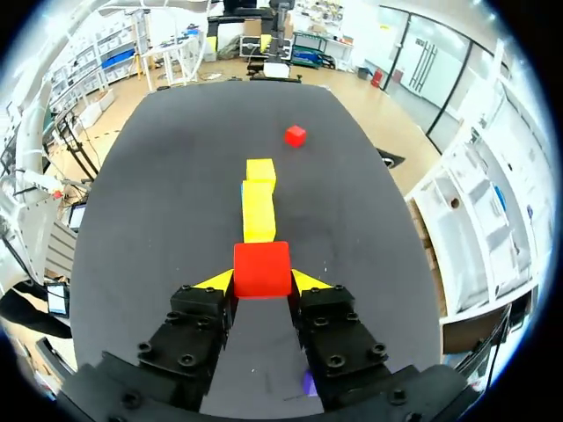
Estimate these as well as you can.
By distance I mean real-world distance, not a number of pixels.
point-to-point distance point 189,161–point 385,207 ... 38.1cm
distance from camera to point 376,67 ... 273.0cm
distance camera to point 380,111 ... 217.6cm
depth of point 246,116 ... 40.8cm
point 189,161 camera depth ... 31.9cm
